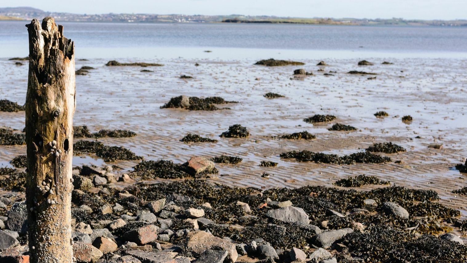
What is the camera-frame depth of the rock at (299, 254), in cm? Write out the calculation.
Edges: (289, 254), (306, 254)
Real size parallel to the image plane ≈ 26.5 cm
Size in pixels = 306 − 289 = 17 px
Focal length ≈ 560 px
Depth = focal length × real size / size in pixels = 560 × 26.5 / 17 = 872.9 cm
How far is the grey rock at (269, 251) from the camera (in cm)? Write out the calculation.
Edges: (257, 251), (276, 252)
Real size parallel to the image plane ≈ 31.7 cm
Size in pixels = √((276 − 257)² + (252 − 251)²) = 19 px
Depth = focal length × real size / size in pixels = 560 × 31.7 / 19 = 934.3 cm
